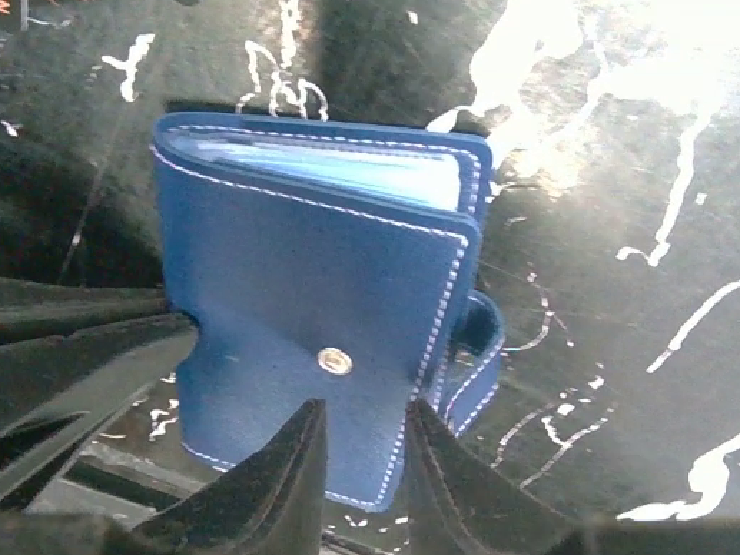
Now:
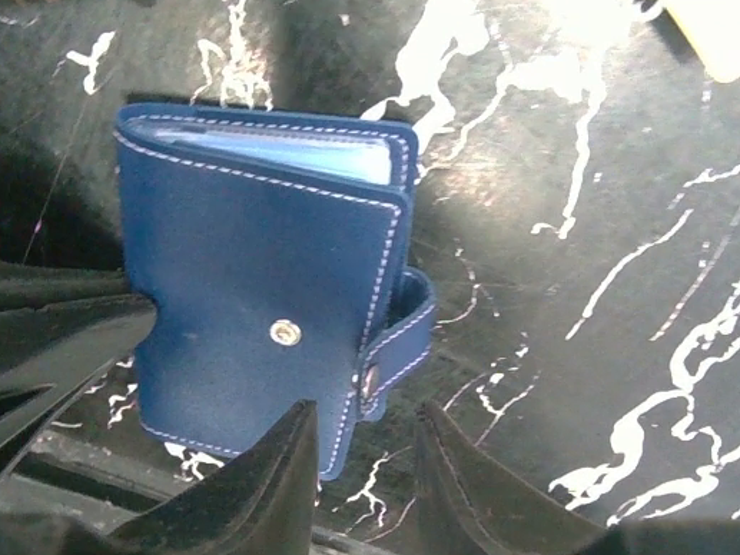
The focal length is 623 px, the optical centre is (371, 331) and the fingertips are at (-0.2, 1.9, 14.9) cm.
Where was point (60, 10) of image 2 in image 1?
[95, 10]
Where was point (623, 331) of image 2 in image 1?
[715, 365]
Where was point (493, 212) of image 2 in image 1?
[574, 235]
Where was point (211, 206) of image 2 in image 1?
[255, 229]
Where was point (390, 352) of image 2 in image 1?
[449, 383]
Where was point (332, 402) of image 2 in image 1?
[383, 434]
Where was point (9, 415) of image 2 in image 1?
[38, 446]
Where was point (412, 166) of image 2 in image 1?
[484, 185]
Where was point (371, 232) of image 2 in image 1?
[434, 262]
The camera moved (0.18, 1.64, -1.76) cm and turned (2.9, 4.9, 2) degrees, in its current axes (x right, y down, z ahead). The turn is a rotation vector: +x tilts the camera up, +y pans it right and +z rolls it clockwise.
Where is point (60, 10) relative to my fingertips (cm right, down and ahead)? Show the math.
Match in image 1: (95, 10)
Lens distortion: small
Corrected for the turn = (95, 10) rotated by (-2.9, -4.9, -2) degrees = (25, 47)
Shift in y = 47 - 10 = 37 px
Pixels from centre = 47 - 331 = -284 px
Depth = (focal length · move down - pixels from centre · move ahead) / shift = (623 · 1.64 - (-284) · (-1.76)) / 37 = (1021.72 - 499.84) / 37 = 521.88 / 37 = 14.1 cm
Right of the camera = (x - centre x) · depth / focal length = (60 - 371) · 14.1 / 623 = -7.0 cm
Down from the camera = (y - centre y) · depth / focal length = (10 - 331) · 14.1 / 623 = -7.3 cm
Offset = (right, down, depth) - fingertips = (-7.0, -7.3, 14.1) - (-0.2, 1.9, 14.9) = (-6.8, -9.2, -0.8) cm
If I closed now, would that point be between the fingertips? no
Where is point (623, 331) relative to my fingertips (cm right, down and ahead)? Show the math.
Match in image 1: (715, 365)
Lens distortion: small
Corrected for the turn = (715, 365) rotated by (-2.9, -4.9, -2) degrees = (651, 384)
Shift in y = 384 - 331 = 53 px
Pixels from centre = 384 - 331 = 53 px
Depth = (focal length · move down - pixels from centre · move ahead) / shift = (623 · 1.64 - 53 · (-1.76)) / 53 = (1021.72 - (-93.28)) / 53 = 1115 / 53 = 21.0 cm
Right of the camera = (x - centre x) · depth / focal length = (623 - 371) · 21.0 / 623 = 8.5 cm
Down from the camera = (y - centre y) · depth / focal length = (331 - 331) · 21.0 / 623 = 0.0 cm
Offset = (right, down, depth) - fingertips = (8.5, 0.0, 21.0) - (-0.2, 1.9, 14.9) = (8.7, -1.9, 6.1) cm
If I closed now, would that point be between the fingertips? no
